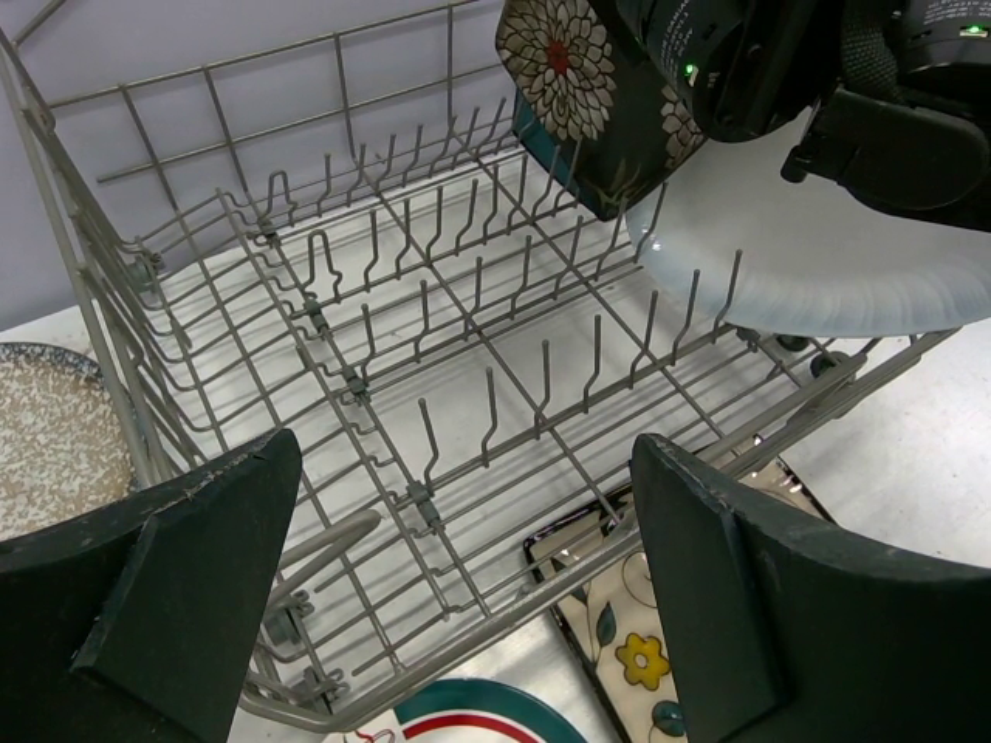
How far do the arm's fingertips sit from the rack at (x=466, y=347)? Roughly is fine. Close to 0.37m.
